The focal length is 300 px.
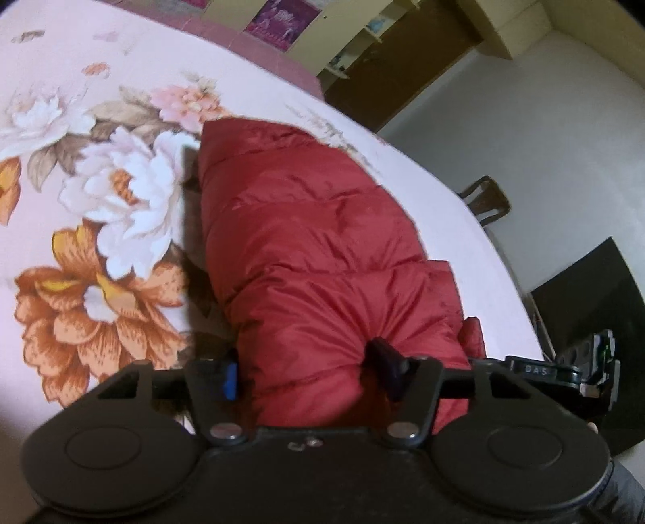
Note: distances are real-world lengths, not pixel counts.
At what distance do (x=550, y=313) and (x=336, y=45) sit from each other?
2453 mm

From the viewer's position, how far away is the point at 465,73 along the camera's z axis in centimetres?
241.6

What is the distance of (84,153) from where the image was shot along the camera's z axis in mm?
145

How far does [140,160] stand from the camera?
0.581 ft

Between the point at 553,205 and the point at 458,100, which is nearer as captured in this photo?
the point at 553,205

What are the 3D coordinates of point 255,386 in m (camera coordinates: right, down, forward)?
(-0.022, 0.040, 0.100)

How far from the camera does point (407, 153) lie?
292.7 cm

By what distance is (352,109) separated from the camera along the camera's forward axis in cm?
290.4

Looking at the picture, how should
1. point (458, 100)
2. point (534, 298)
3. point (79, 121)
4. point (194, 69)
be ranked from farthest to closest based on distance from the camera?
point (458, 100) > point (534, 298) > point (194, 69) > point (79, 121)

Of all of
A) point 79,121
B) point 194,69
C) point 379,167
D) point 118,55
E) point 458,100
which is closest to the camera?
point 79,121

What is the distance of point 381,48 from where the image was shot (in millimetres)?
2295

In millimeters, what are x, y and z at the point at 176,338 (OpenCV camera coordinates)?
(-71, 33, 139)

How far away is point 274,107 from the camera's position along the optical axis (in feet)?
1.179

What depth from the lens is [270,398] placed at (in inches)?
3.87

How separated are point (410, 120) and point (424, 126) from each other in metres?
0.257

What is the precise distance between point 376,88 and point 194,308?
3.306 m

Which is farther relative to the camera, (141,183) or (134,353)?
(141,183)

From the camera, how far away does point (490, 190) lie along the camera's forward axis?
206.7 centimetres

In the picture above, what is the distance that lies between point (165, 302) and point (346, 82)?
10.368 ft

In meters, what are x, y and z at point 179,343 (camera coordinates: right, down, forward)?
(-0.069, 0.036, 0.139)

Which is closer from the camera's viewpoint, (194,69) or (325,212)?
(325,212)

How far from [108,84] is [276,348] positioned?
0.925 feet

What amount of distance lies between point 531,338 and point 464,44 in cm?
322.6
